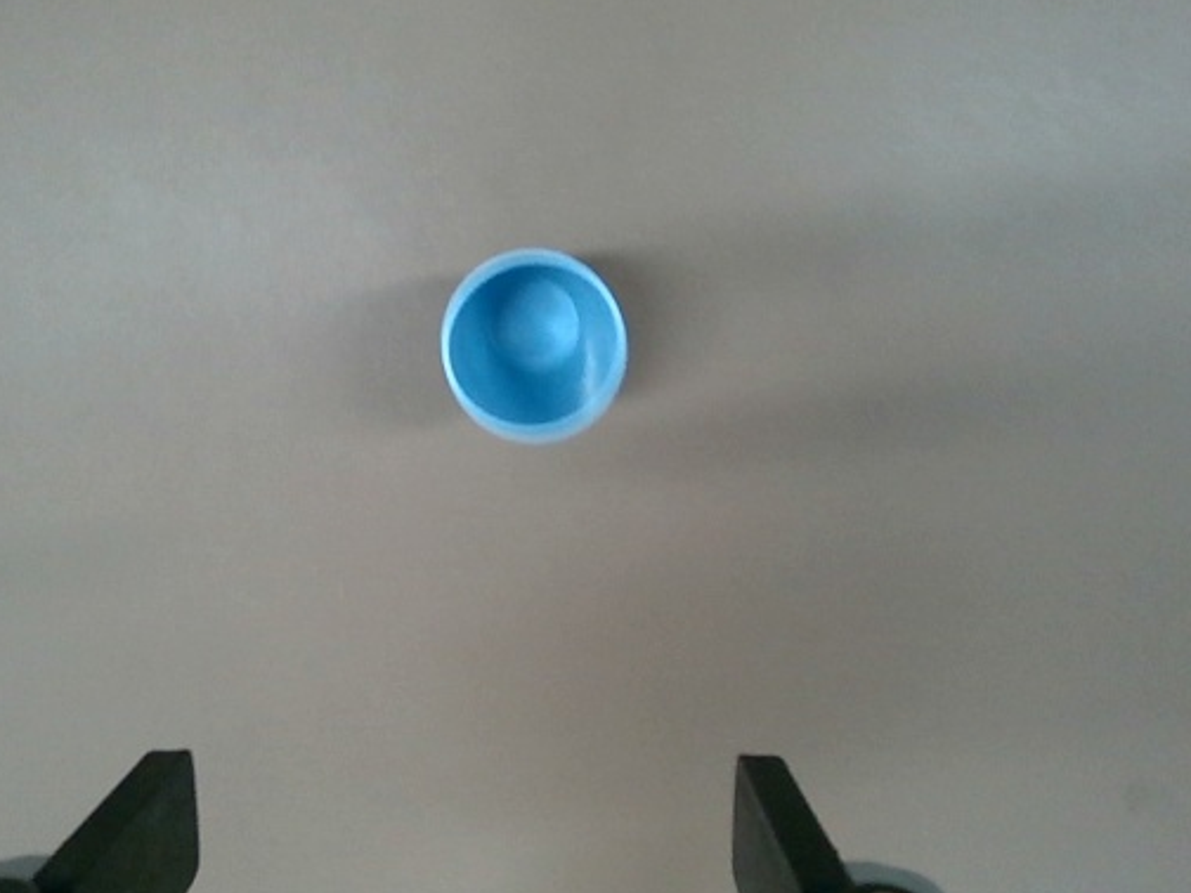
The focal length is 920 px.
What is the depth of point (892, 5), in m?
0.443
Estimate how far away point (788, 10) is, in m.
0.444
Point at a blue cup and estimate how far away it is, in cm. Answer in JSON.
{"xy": [532, 329], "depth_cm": 48.0}
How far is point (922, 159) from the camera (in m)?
0.461
